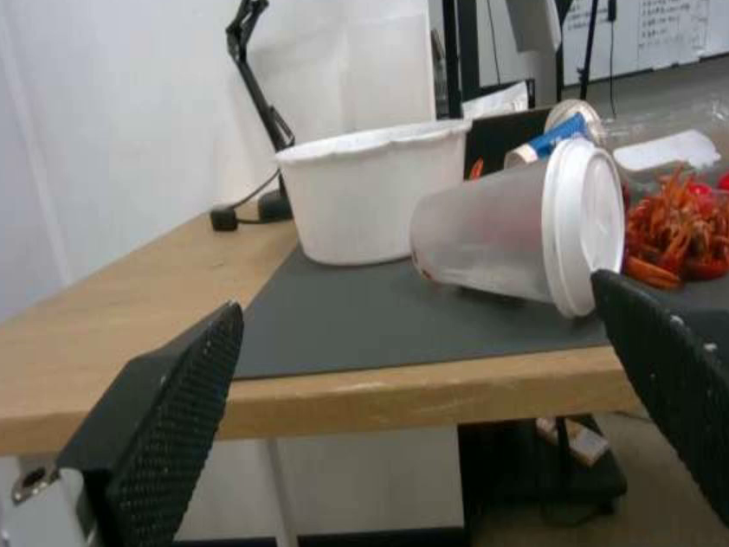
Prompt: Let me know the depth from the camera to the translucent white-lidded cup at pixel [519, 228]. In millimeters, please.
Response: Its depth is about 265 mm.

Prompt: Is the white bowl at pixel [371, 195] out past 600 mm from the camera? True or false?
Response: false

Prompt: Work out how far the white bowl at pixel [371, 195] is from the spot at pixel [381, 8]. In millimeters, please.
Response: Just about 499 mm.

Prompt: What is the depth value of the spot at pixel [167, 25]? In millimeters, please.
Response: 849 mm.

